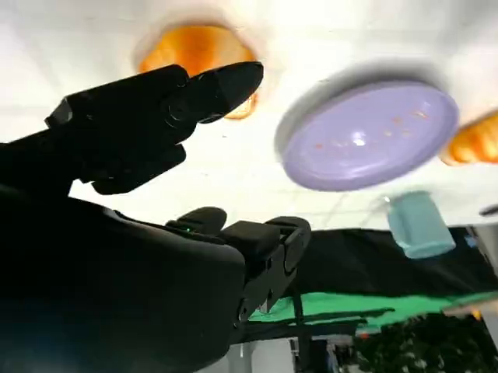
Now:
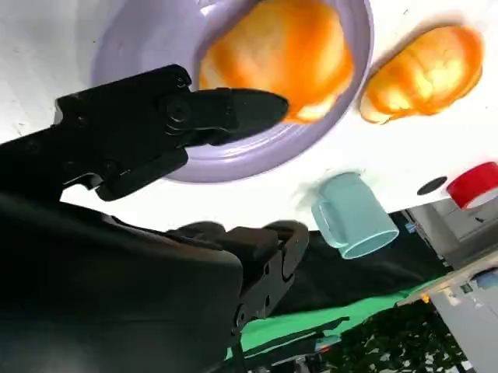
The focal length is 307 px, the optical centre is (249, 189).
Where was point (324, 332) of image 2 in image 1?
[367, 319]
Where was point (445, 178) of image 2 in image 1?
out of view
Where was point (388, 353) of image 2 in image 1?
[424, 361]
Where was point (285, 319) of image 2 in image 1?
[339, 297]
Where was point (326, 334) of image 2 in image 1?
[368, 322]
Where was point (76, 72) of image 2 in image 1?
[277, 127]
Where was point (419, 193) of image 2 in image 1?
[481, 214]
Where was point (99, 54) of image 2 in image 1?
[293, 119]
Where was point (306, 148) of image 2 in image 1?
[396, 177]
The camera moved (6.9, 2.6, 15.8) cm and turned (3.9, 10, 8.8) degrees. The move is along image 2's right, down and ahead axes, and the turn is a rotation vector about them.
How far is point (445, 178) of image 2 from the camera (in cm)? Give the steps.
Same point in image 1: out of view, so can't triangulate
Estimated depth ≈ 54.4 cm
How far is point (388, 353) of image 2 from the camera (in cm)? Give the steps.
Same point in image 1: (424, 361)
Lens distortion: small
Without the rotation = (424, 361) rotated by (-3.9, -10, -8.8) degrees = (388, 349)
Parallax in y = 349 − 353 = -4 px, too small to triangulate
Estimated depth ≈ 332.5 cm
